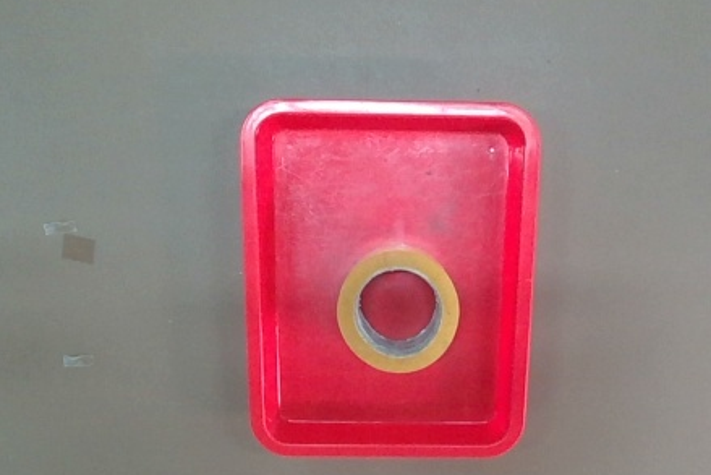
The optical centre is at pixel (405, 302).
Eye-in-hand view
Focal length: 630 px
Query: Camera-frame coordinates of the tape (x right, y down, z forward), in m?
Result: -0.006, 0.009, 0.610
